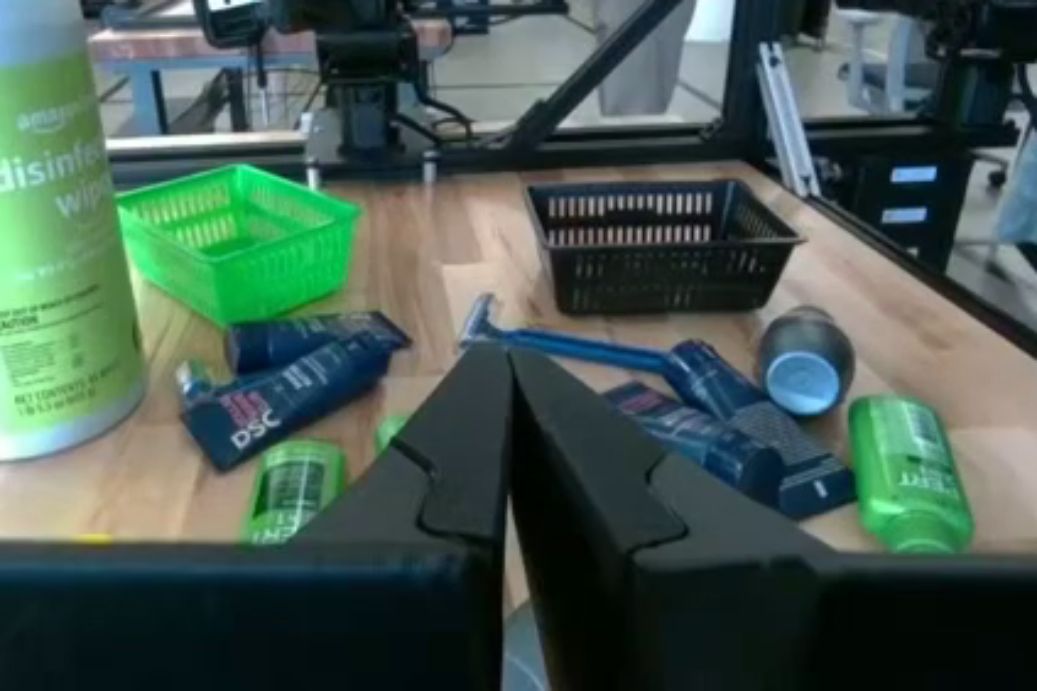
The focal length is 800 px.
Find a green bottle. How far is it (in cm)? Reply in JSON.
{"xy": [913, 508], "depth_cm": 30.9}
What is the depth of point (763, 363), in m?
0.398
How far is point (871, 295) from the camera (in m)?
0.520
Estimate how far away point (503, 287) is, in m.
0.545
